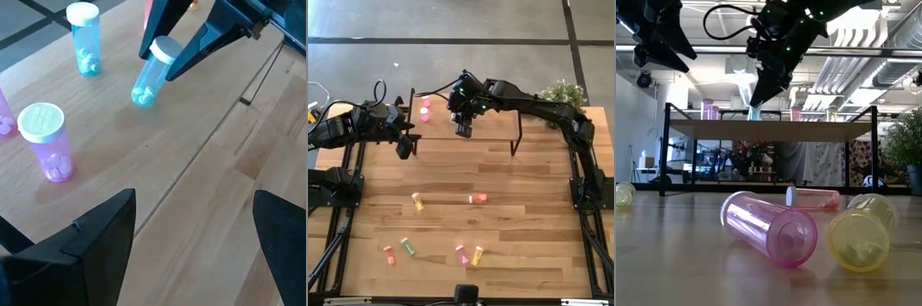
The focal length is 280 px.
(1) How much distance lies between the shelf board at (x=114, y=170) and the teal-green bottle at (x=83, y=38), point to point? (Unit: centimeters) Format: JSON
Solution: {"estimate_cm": 12.1}
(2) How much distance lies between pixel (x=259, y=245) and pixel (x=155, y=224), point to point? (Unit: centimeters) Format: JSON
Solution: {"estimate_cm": 13.8}
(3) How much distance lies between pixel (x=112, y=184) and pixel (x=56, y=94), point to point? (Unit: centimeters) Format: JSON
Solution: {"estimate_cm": 10.7}
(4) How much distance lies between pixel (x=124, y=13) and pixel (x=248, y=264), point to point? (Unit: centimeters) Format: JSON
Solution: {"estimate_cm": 34.9}
